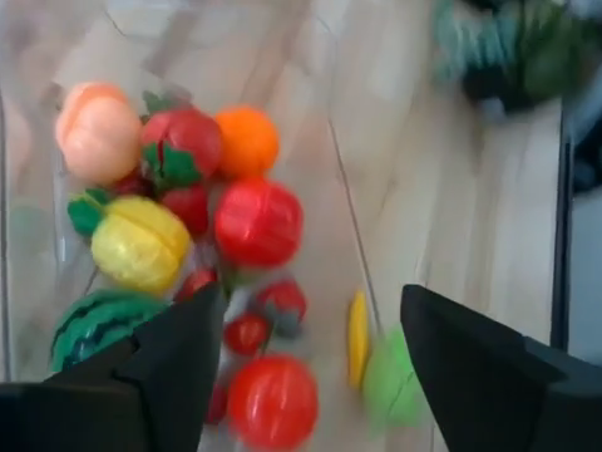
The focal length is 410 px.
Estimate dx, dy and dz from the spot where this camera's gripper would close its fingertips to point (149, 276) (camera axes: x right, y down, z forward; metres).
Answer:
(-0.084, 0.007, 0.102)

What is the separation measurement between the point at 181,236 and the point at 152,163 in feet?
0.152

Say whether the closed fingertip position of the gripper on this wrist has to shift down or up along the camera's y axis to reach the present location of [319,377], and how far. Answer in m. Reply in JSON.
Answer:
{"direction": "down", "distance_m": 0.083}

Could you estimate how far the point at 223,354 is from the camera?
255 mm

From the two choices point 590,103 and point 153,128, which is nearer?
point 153,128

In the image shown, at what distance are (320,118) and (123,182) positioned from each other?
175 millimetres

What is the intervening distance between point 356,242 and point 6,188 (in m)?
0.243

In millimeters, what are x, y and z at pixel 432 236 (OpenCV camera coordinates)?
(111, 9, 354)

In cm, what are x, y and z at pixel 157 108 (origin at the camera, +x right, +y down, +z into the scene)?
(-10.5, -8.6, 29.2)

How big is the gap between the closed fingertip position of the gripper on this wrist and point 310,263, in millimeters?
193

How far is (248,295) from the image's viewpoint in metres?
0.271

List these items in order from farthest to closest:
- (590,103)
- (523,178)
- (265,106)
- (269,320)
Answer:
1. (590,103)
2. (523,178)
3. (265,106)
4. (269,320)

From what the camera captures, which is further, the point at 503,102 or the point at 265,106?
the point at 503,102

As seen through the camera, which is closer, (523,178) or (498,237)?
(498,237)

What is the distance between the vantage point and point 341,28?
38.9 cm

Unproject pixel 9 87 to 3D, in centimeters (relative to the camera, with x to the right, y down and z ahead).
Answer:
(-19.3, -9.2, 25.6)

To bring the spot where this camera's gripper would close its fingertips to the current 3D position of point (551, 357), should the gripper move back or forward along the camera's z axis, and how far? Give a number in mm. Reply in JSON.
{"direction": "back", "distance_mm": 41}

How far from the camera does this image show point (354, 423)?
0.911 feet

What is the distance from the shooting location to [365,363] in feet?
0.935

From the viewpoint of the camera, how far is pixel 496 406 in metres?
0.070

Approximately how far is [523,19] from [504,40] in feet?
0.079

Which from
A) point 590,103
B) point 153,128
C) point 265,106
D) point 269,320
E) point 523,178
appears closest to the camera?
point 153,128

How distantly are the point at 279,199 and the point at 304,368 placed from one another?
10.2cm

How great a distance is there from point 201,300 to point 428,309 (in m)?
0.051

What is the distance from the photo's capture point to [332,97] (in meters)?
0.359

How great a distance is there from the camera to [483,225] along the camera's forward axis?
382mm

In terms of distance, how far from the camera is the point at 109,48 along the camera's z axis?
0.958ft
